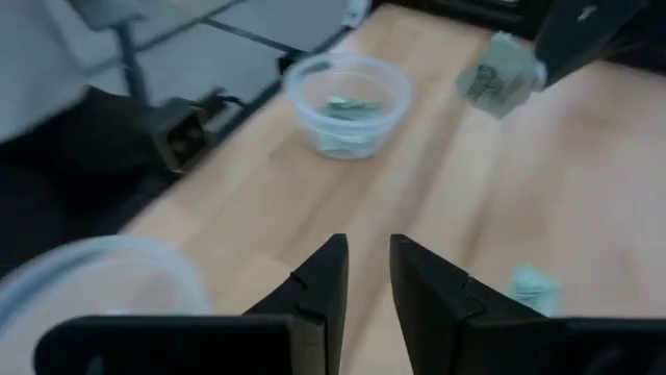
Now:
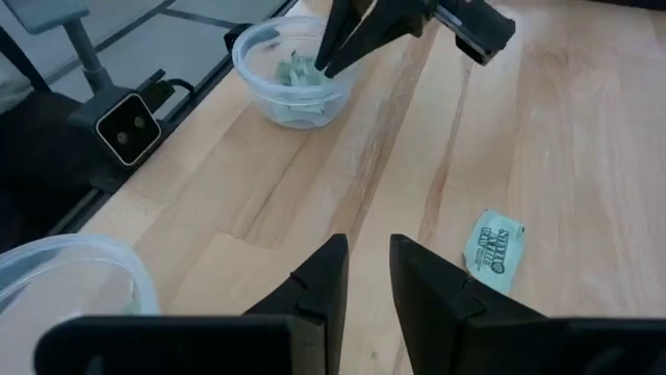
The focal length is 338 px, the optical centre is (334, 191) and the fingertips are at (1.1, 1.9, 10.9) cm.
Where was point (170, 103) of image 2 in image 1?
[221, 117]
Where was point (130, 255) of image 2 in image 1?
[177, 261]
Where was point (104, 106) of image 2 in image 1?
[167, 117]
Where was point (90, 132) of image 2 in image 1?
[151, 138]
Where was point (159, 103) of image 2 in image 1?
[211, 116]
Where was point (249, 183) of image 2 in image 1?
[289, 206]
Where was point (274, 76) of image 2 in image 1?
[321, 107]
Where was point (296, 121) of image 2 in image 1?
[338, 150]
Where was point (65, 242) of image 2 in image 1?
[113, 242]
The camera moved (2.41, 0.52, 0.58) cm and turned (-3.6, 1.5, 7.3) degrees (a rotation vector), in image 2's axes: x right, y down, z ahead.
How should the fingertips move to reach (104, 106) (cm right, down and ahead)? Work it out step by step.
Match in image 1: (167, 117)
Lens distortion: small
Corrected for the turn = (167, 117) rotated by (3.6, -1.5, -7.3) degrees = (144, 116)
Shift in x = 144 - 104 = 40 px
Pixels from centre = 144 - 334 = -190 px
Depth = (focal length * move right - pixels from centre * move ahead) / shift = (338 * 2.41 - (-190) * 0.58) / 40 = (814.58 - (-110.2)) / 40 = 924.78 / 40 = 23.1 cm
Right of the camera: about -15.9 cm
Down from the camera: about -5.9 cm
Offset = (right, down, depth) - fingertips = (-15.9, -5.9, 23.1) - (1.1, 1.9, 10.9) = (-17.0, -7.8, 12.2) cm
Would closing now pinch that exact spot? no
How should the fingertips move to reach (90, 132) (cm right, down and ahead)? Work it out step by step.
Match in image 1: (151, 138)
Lens distortion: small
Corrected for the turn = (151, 138) rotated by (3.6, -1.5, -7.3) degrees = (131, 140)
Shift in x = 131 - 90 = 41 px
Pixels from centre = 131 - 334 = -203 px
Depth = (focal length * move right - pixels from centre * move ahead) / shift = (338 * 2.41 - (-203) * 0.58) / 41 = (814.58 - (-117.74)) / 41 = 932.32 / 41 = 22.7 cm
Right of the camera: about -16.6 cm
Down from the camera: about -4.0 cm
Offset = (right, down, depth) - fingertips = (-16.6, -4.0, 22.7) - (1.1, 1.9, 10.9) = (-17.7, -5.9, 11.8) cm
Would closing now pinch that exact spot? no
